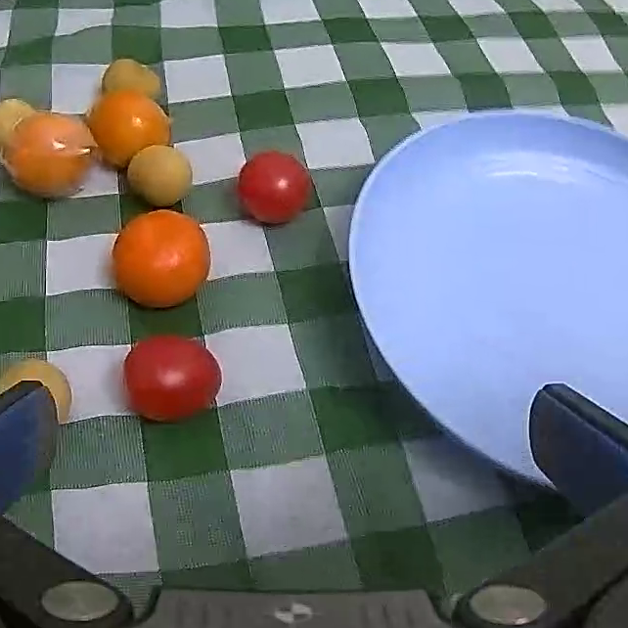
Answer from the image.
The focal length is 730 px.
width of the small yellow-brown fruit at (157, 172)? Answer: 1.1 inches.
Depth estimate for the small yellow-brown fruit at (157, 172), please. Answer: 12.6 inches.
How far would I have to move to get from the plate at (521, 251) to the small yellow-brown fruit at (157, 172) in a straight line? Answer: 6.6 inches.
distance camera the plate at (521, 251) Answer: 12.5 inches.
